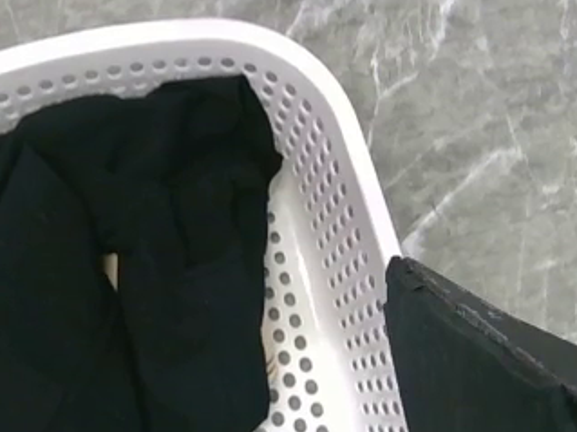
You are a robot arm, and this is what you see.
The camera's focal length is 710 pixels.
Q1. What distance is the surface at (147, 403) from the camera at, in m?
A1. Approximately 0.346m.

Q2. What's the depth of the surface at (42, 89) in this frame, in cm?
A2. The depth is 34.4cm.

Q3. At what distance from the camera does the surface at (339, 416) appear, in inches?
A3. Maybe 15.0in.

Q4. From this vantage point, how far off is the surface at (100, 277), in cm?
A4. It's about 35.6cm away.

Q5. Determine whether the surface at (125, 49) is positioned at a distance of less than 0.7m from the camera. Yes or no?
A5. yes

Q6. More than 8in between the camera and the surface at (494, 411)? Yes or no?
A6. no

